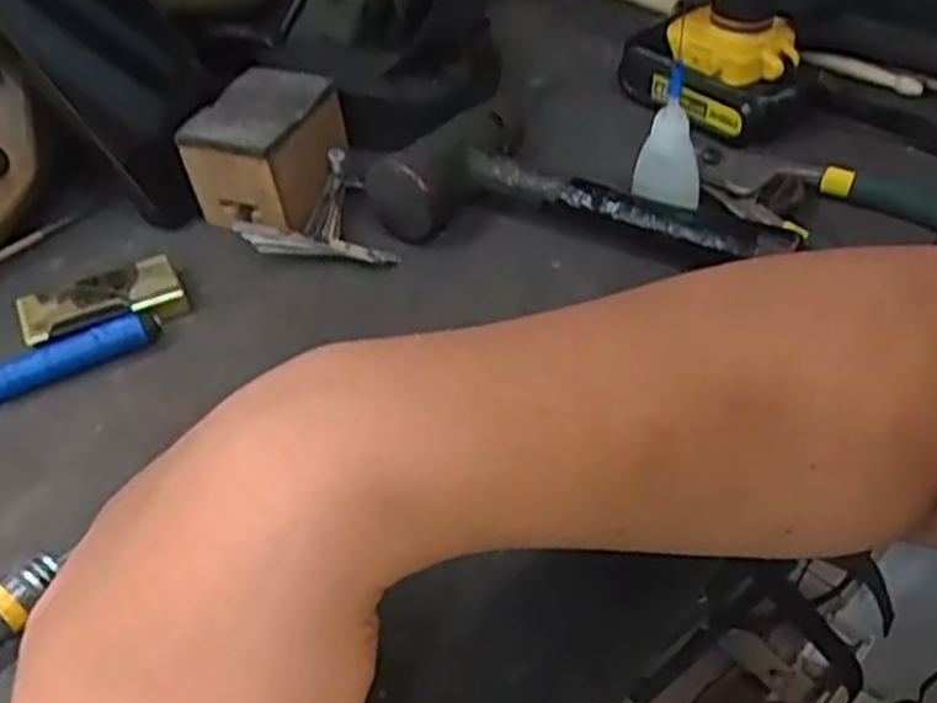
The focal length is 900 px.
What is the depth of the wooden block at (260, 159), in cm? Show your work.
Opposite edges: (175, 142), (347, 142)
Real span ~ 9.1 cm
Span in the image = 347 - 175 = 172 px
Distance = focal length * real span / span in the image = 900 * 9.1 / 172 = 47.6 cm
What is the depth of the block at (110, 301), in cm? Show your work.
Opposite edges: (20, 331), (181, 281)
Real span ~ 7.8 cm
Span in the image = sqrt((181 - 20)**2 + (331 - 281)**2) = 169 px
Distance = focal length * real span / span in the image = 900 * 7.8 / 169 = 41.5 cm
